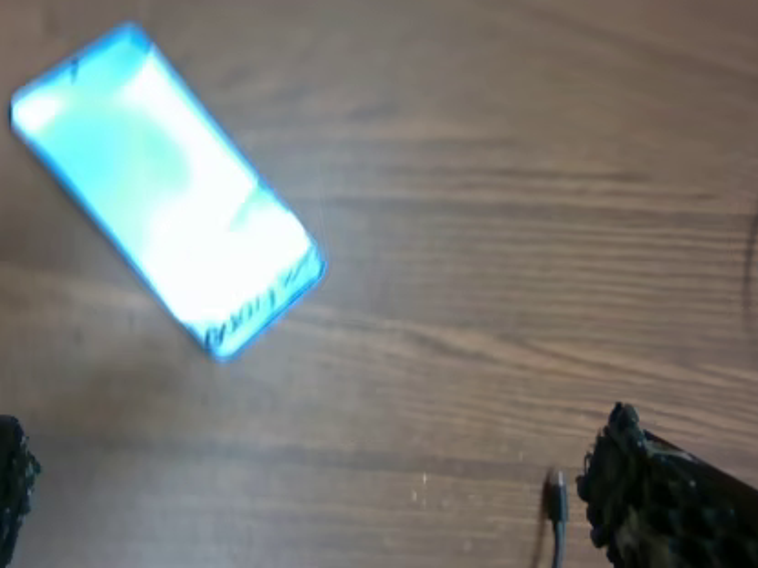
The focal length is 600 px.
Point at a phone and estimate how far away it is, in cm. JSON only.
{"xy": [112, 121], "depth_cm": 28.4}
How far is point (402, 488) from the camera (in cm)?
32.7
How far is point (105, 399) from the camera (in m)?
0.28
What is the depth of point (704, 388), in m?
0.40
